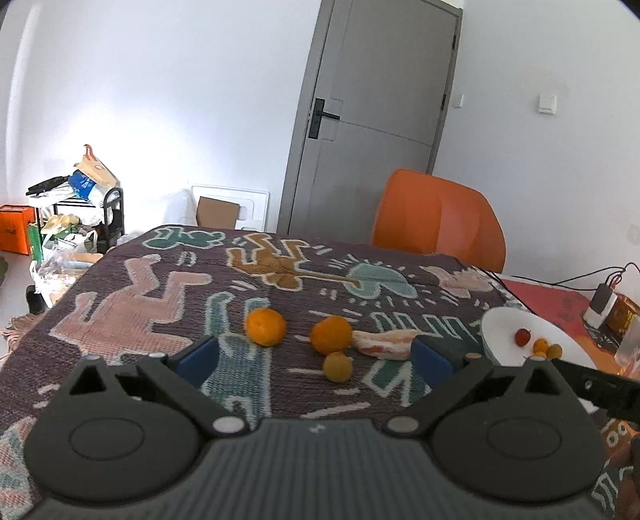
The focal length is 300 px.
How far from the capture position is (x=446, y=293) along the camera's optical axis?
43.4cm

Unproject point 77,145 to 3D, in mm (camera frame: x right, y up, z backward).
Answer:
(-1515, 775, -1305)

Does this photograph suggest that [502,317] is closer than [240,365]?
No

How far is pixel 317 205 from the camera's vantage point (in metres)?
1.723

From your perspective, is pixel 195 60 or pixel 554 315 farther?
pixel 195 60

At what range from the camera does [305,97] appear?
4.689ft

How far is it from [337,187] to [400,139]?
485mm

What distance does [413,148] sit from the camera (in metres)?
1.638

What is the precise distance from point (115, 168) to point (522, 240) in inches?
84.54

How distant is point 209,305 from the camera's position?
306 millimetres

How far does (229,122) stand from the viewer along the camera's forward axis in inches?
56.86

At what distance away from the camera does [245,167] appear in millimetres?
1571

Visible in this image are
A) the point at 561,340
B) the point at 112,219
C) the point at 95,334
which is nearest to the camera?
the point at 95,334

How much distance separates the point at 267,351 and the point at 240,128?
4.972 ft

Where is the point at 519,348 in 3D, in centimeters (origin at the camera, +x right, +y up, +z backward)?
(27.6, -11.0, -32.4)

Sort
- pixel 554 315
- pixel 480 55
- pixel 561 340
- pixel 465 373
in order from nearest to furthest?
pixel 465 373 < pixel 561 340 < pixel 554 315 < pixel 480 55

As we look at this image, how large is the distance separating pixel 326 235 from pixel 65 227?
1.607 m

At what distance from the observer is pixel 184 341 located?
0.802ft

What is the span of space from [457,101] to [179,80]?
5.262 feet

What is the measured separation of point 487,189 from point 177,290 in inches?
54.20

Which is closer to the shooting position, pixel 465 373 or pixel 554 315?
pixel 465 373

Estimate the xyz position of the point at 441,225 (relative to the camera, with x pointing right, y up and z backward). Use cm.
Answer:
(38.1, 12.7, -84.8)

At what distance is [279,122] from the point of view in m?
1.485
